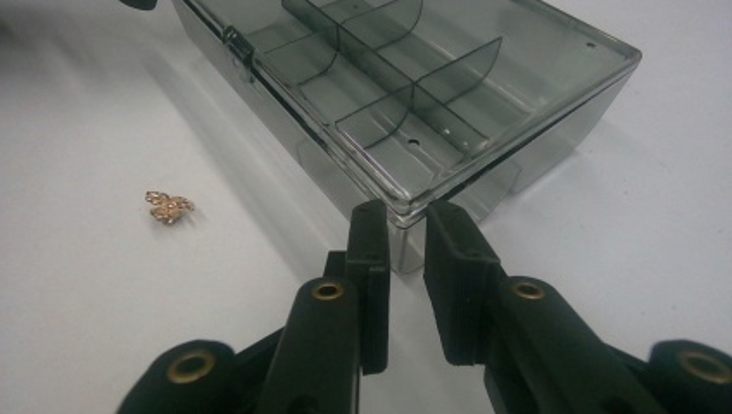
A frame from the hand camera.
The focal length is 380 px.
Question: Give an estimate of the distance between the spot at pixel (166, 247) and the spot at pixel (175, 250). I need it in mm.
Answer: 4 mm.

Question: From where the camera is, is the spot at pixel (247, 23) the more distant one compared to the spot at pixel (175, 250)? Reply YES or NO.
Answer: YES.

Question: Does the spot at pixel (579, 135) or the spot at pixel (620, 128) sit farther from the camera?
Answer: The spot at pixel (620, 128).

Question: Along the viewing direction, how far away is the spot at pixel (551, 216)? I need it in mm.
Answer: 159 mm.

